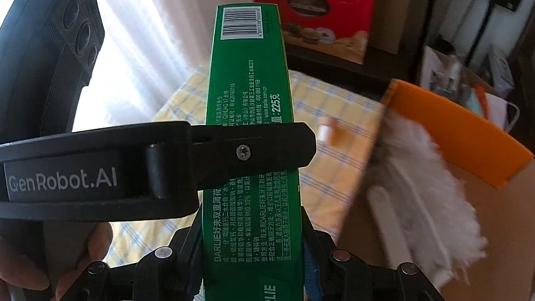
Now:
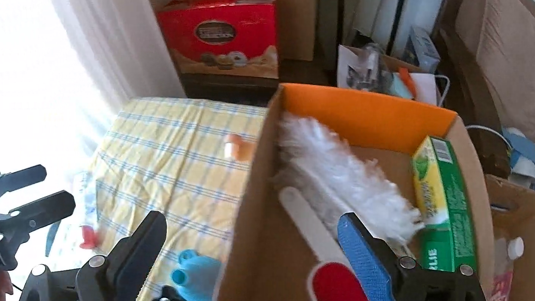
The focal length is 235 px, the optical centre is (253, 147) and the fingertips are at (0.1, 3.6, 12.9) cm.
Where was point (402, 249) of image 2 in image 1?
[460, 272]
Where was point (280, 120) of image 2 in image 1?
[386, 116]
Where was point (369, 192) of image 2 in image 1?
[455, 212]
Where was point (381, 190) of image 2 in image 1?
[464, 212]
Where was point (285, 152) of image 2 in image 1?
[384, 149]
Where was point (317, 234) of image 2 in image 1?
[396, 240]
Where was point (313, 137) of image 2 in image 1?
[417, 142]
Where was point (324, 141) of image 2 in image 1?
[427, 150]
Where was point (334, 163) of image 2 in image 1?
[431, 175]
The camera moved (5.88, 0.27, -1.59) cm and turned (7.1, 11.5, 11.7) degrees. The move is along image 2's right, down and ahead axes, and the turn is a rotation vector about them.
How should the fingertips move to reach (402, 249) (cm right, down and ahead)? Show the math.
Match in image 1: (460, 272)
Lens distortion: too large to triangulate
Depth by eye ≈ 18.6 cm
Right of the camera ≈ 15.1 cm
Down from the camera ≈ 10.3 cm
From the fingertips = (right, down, depth) − fingertips = (15.1, 10.3, 18.6) − (0.1, 3.6, 12.9) = (15.0, 6.7, 5.7) cm
Between the fingers? no
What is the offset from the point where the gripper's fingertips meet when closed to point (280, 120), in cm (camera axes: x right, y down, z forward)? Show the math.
Match in image 1: (386, 116)
Lens distortion: too large to triangulate
Depth by eye ≈ 26.0 cm
Right of the camera = (x − centre x) × depth / focal length = (280 − 253) × 26.0 / 235 = 3.0 cm
Down from the camera = (y − centre y) × depth / focal length = (120 − 147) × 26.0 / 235 = -3.0 cm
From the fingertips = (right, down, depth) − fingertips = (3.0, -3.0, 26.0) − (0.1, 3.6, 12.9) = (2.9, -6.6, 13.1) cm
Between the fingers? no
